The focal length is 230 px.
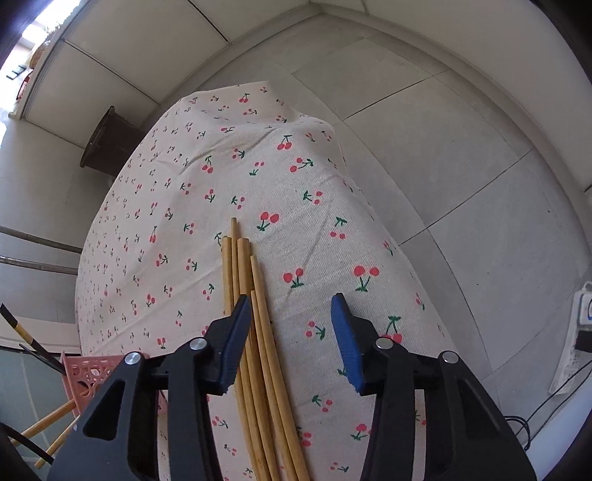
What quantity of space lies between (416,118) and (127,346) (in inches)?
25.00

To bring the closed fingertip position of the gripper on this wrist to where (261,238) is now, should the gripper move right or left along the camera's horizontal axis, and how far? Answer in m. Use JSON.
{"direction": "left", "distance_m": 0.022}

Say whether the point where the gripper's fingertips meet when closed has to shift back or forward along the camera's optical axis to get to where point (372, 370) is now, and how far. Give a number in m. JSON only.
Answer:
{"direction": "back", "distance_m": 0.061}

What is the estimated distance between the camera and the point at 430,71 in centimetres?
37.6

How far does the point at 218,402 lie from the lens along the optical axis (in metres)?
0.14

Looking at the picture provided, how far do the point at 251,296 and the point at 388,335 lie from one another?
0.09 m

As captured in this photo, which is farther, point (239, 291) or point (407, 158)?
point (407, 158)

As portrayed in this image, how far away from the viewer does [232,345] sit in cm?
8.1

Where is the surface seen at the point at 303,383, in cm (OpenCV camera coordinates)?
(0.7, 8.5, 12.0)

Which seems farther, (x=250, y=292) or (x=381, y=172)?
(x=381, y=172)

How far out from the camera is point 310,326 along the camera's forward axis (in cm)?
12.8

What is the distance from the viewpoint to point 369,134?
0.41 meters

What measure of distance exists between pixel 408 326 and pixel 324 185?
101 millimetres

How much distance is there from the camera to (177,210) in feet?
0.62

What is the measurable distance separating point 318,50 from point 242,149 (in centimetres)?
67.0

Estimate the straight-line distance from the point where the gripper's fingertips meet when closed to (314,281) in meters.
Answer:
0.02

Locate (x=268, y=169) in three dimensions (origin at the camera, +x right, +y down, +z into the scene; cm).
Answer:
(-1.8, -5.7, 16.6)

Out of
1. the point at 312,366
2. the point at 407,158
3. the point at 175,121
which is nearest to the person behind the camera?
the point at 312,366

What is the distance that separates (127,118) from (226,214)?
3.321 ft

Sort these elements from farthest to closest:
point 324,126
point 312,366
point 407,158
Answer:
point 407,158, point 324,126, point 312,366

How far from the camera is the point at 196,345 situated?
7.4 centimetres

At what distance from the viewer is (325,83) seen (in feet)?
1.62

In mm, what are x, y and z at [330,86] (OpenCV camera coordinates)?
(101, -411, 485)

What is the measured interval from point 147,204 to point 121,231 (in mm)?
74

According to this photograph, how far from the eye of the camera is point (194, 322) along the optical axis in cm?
16.4

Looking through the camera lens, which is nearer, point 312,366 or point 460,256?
point 312,366

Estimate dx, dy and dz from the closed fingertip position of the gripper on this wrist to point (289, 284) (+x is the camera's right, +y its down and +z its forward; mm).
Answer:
(-3, -12, 9)
